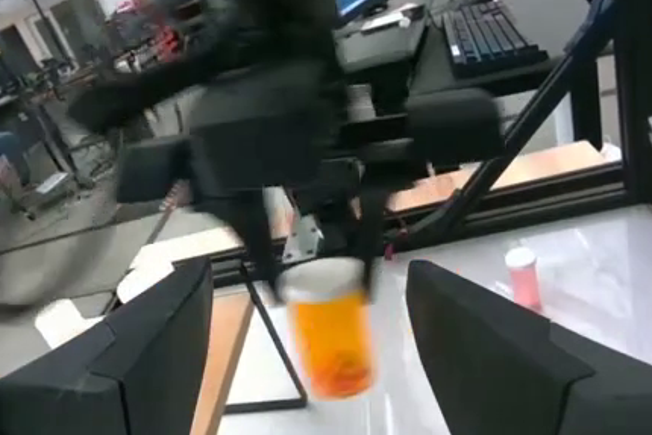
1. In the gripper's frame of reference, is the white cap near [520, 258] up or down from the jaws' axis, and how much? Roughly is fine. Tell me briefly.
It's 16cm down.
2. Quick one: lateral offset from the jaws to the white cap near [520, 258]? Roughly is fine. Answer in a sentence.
The lateral shift required before the jaws line up with the white cap near [520, 258] is 23cm right.
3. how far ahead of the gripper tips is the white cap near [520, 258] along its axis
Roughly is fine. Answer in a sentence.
Counting only the direction the gripper points, the white cap near [520, 258] is ahead of the jaw tips by 33cm.
